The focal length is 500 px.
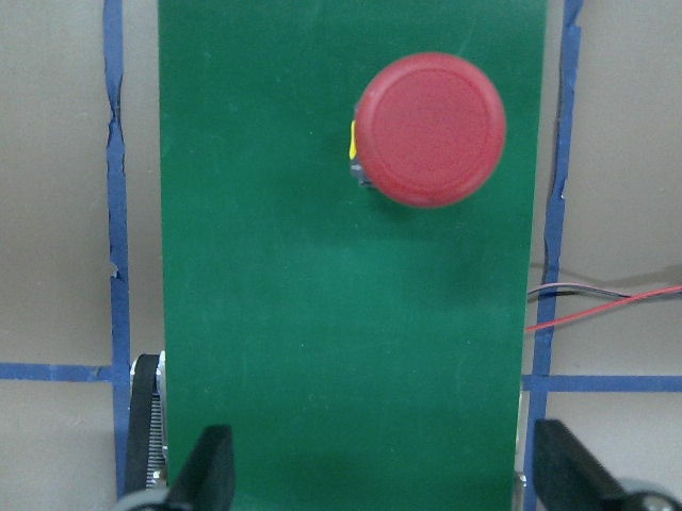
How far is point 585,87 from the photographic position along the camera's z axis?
261 millimetres

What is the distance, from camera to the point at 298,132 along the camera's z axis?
0.631 ft

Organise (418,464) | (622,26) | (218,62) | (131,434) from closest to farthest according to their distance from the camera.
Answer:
(218,62)
(418,464)
(131,434)
(622,26)

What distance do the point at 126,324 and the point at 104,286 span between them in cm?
2.4

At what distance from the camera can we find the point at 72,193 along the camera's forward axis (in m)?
0.267

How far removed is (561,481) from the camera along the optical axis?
126 mm

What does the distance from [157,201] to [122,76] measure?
0.221 ft

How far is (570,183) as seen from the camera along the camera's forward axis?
268 mm

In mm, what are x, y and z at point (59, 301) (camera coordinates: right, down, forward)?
(-157, 26, 274)

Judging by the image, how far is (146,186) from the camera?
266 millimetres

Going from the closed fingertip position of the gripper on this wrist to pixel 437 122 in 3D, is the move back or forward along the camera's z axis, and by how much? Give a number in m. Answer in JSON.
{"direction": "back", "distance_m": 0.020}

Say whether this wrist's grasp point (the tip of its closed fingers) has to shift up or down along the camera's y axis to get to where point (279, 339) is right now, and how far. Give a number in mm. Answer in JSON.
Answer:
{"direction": "up", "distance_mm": 23}

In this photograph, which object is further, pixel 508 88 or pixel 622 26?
pixel 622 26

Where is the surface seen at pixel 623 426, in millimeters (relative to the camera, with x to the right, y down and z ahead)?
(163, 99, 286)

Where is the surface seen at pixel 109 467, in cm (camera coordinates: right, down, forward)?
(-13.6, 12.4, 28.7)

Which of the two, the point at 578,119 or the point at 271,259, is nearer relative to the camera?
the point at 271,259

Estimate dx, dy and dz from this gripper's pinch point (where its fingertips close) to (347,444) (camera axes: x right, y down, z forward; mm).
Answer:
(-10, 22, 49)

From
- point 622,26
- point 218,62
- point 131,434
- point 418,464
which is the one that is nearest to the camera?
point 218,62

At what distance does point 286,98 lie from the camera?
0.191m

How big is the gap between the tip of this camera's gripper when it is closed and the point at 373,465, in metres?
0.060

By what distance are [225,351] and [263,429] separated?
1.46 inches

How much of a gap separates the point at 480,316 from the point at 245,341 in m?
0.096

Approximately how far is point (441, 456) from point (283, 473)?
6.7 cm

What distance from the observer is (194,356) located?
0.667ft

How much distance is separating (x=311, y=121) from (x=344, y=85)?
0.061 ft

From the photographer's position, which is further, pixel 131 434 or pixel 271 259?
pixel 131 434

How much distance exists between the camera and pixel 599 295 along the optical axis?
10.86 inches
